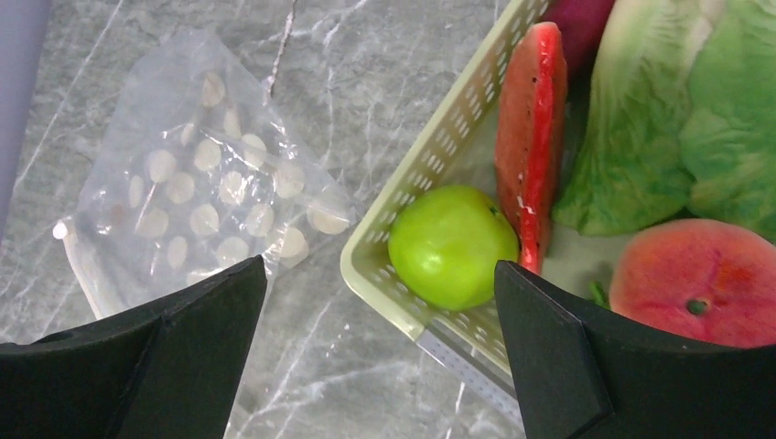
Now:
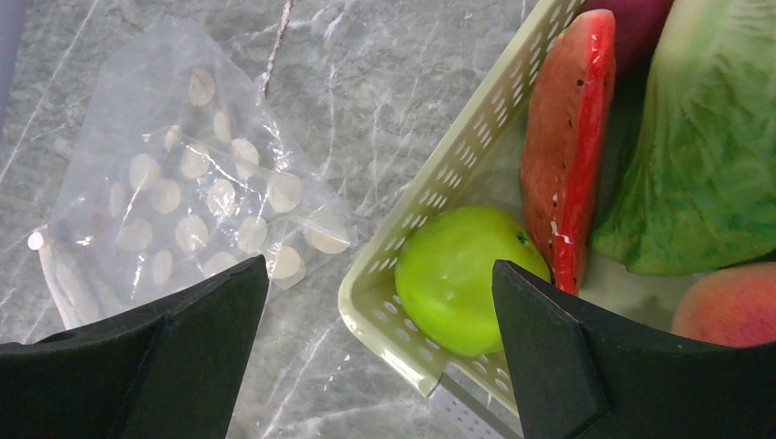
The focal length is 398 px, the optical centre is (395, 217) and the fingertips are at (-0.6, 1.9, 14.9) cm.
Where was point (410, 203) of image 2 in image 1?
[398, 182]
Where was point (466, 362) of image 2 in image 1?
[449, 318]
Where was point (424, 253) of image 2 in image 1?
[412, 224]
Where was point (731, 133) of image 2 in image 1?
[651, 118]
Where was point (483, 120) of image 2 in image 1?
[459, 112]
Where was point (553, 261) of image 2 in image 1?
[520, 229]
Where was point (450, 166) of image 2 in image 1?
[433, 151]
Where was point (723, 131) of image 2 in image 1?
[645, 117]
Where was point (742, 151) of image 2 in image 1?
[658, 132]
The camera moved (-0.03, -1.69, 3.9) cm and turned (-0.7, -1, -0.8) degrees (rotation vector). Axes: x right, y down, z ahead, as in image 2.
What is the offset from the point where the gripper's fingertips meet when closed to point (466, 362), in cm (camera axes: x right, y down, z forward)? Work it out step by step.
In image 1: (449, 318)
Lens distortion: small
With the camera's turn undone = (449, 318) rotated by (0.7, 1, 0.8) degrees = (455, 314)
Shift in y = 314 - 362 = -48 px
Pixels from centre = 314 - 217 = 97 px
Depth = (focal length * move down - pixels from centre * move ahead) / shift = (398 * (-1.69) - 97 * 3.9) / (-48) = (-672.62 - 378.3) / (-48) = -1050.92 / (-48) = 21.9 cm
Right of the camera = (x - centre x) * depth / focal length = (466 - 395) * 21.9 / 398 = 3.9 cm
Down from the camera = (y - centre y) * depth / focal length = (362 - 217) * 21.9 / 398 = 8.0 cm
Offset = (right, down, depth) - fingertips = (3.9, 8.0, 21.9) - (-0.6, 1.9, 14.9) = (4.5, 6.1, 7.0) cm
Between the fingers? no
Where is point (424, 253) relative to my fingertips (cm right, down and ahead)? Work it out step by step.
In image 1: (412, 224)
Lens distortion: small
With the camera's turn undone = (412, 224) rotated by (0.7, 1, 0.8) degrees = (419, 219)
Shift in y = 219 - 253 = -34 px
Pixels from centre = 219 - 217 = 2 px
Depth = (focal length * move down - pixels from centre * move ahead) / shift = (398 * (-1.69) - 2 * 3.9) / (-34) = (-672.62 - 7.8) / (-34) = -680.42 / (-34) = 20.0 cm
Right of the camera = (x - centre x) * depth / focal length = (424 - 395) * 20.0 / 398 = 1.5 cm
Down from the camera = (y - centre y) * depth / focal length = (253 - 217) * 20.0 / 398 = 1.8 cm
Offset = (right, down, depth) - fingertips = (1.5, 1.8, 20.0) - (-0.6, 1.9, 14.9) = (2.1, -0.1, 5.1) cm
Between the fingers? no
